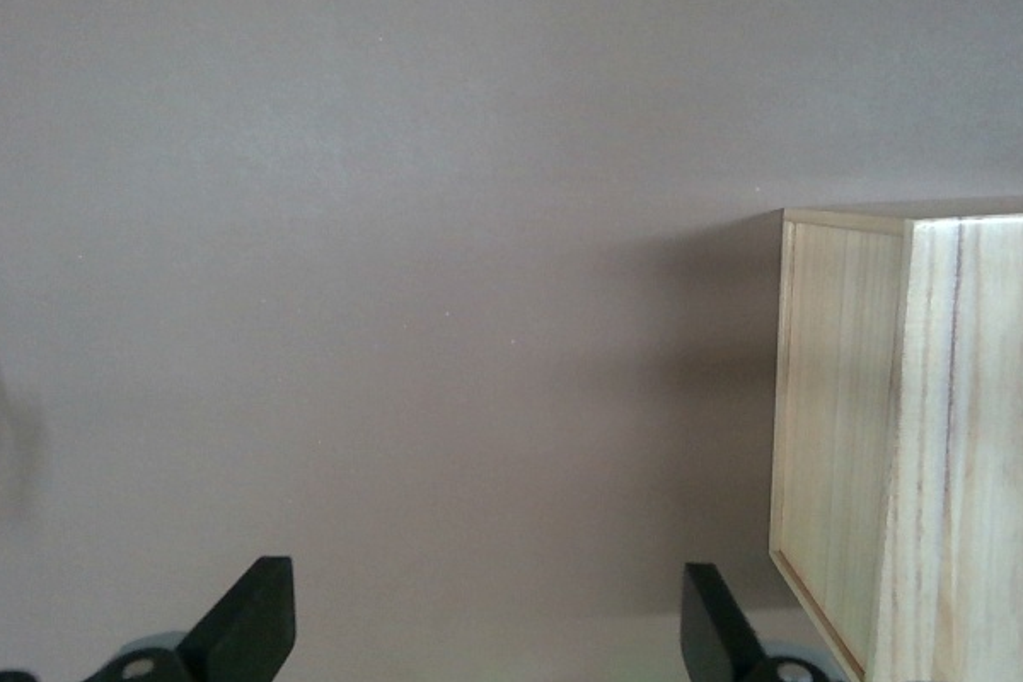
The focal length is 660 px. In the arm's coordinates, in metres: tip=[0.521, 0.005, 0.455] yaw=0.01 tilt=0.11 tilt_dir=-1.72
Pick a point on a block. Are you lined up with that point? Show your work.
Block: at (921, 459)
Spot straight below the gripper: (527, 320)
Offset right in the image ≈ 0.255 m
Offset up in the image ≈ -0.064 m
Image right, in the arm's axes = (cos(yaw), sin(yaw)) = (cos(0.01), sin(0.01)) = (1.000, 0.010)
Image up, in the arm's axes = (-sin(yaw), cos(yaw)) = (-0.010, 1.000)
Move = offset right × image right + offset up × image up = 0.255 × (1.000, 0.010) + (-0.064) × (-0.010, 1.000) = (0.256, -0.061) m
Target = tip + move = (0.521, 0.005) + (0.256, -0.061) = (0.777, -0.056) m
Length of the move = √(0.256² + (-0.061)²) = 0.263 m
Lined up (within 0.02 m)? 0.263 ≥ 0.02, so no
